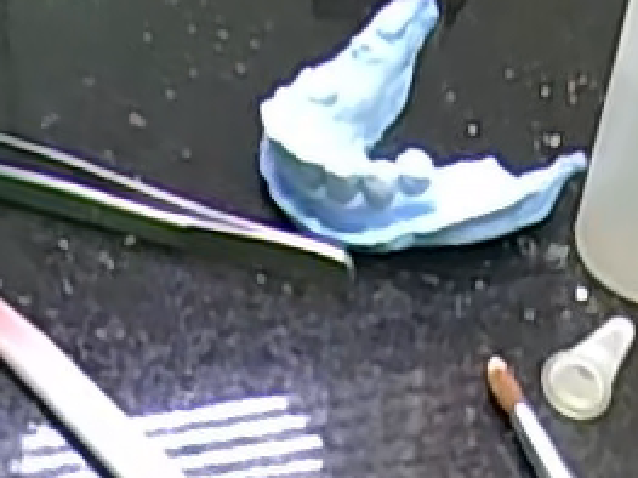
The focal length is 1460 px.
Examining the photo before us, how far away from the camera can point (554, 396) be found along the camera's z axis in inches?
10.86

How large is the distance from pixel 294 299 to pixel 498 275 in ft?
0.146

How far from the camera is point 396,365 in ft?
0.936

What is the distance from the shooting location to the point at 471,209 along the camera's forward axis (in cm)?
30.5

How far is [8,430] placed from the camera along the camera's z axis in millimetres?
267

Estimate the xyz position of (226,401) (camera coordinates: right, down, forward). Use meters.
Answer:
(-0.017, 0.031, 0.275)

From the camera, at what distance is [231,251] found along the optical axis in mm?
306

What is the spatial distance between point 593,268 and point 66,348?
0.364 ft

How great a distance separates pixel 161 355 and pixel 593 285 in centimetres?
9.3

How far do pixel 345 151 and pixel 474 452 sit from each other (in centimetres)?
7.5

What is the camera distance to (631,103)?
0.283 meters

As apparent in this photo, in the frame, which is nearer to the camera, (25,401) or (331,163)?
(25,401)

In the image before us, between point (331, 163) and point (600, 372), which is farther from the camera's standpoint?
point (331, 163)

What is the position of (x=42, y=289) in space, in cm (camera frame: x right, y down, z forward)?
(-5.5, 1.0, 29.5)

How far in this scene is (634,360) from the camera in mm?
289

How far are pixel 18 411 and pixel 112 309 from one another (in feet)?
0.105

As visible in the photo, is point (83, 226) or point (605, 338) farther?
point (83, 226)

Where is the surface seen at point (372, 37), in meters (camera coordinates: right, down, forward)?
(0.013, -0.047, 0.345)

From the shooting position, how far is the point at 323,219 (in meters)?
0.308

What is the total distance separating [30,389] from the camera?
27.5 cm

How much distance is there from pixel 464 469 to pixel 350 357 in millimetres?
36
